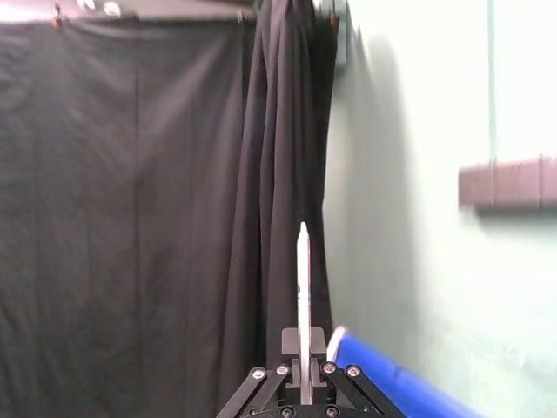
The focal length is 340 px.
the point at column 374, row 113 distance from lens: 111 cm
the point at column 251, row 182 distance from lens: 106 cm
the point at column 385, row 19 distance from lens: 106 cm
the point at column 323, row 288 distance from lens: 105 cm
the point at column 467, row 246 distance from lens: 76 cm
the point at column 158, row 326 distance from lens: 116 cm
